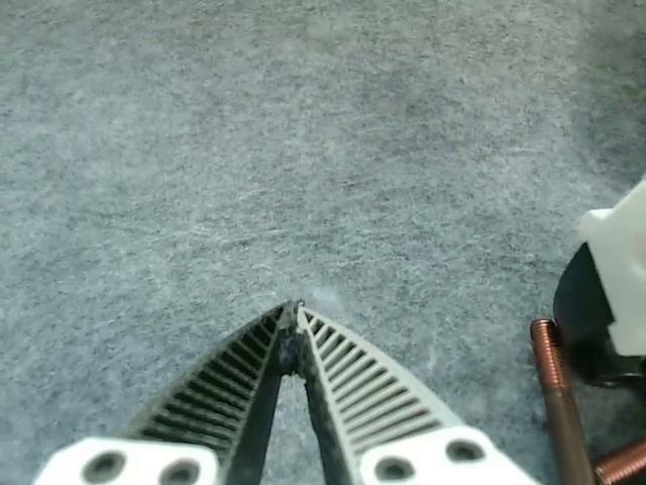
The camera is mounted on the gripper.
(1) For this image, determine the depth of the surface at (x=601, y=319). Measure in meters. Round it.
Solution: 0.14 m
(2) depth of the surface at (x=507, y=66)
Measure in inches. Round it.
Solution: 10 in
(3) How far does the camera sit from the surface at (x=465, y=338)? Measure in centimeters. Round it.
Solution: 18 cm
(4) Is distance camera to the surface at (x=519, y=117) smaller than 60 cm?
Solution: Yes
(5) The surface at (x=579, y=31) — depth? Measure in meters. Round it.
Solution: 0.28 m
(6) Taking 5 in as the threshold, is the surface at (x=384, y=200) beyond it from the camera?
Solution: Yes
